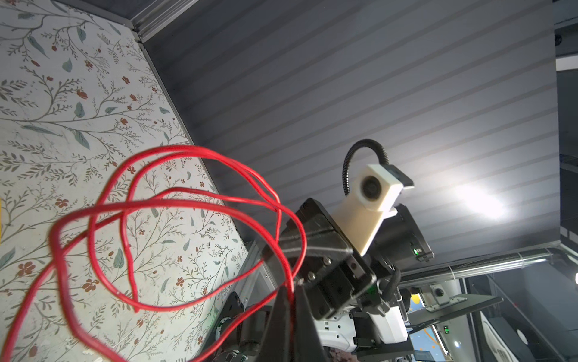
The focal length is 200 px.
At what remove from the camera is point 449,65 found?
1.646 ft

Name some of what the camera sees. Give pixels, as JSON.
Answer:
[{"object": "springy red cable", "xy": [178, 149]}]

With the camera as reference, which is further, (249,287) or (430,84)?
(249,287)

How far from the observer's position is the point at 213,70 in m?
0.607

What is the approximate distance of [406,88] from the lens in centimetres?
53.4

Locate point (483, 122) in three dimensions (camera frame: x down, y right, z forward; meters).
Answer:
(-0.143, 0.509, 0.529)

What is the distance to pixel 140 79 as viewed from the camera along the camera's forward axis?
51.7 cm

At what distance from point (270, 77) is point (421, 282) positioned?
79.5 cm

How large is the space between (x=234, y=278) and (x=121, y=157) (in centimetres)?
39.4

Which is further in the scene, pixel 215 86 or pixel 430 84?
pixel 215 86

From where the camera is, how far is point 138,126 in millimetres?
473

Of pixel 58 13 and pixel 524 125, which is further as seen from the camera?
pixel 524 125

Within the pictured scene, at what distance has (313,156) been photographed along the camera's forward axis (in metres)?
0.638

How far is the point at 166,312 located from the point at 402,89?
734 millimetres

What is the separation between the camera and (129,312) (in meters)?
0.350

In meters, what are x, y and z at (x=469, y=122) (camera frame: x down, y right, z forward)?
(-0.146, 0.476, 0.534)

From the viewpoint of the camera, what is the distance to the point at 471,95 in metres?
0.514

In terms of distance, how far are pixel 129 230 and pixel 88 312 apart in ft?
0.424
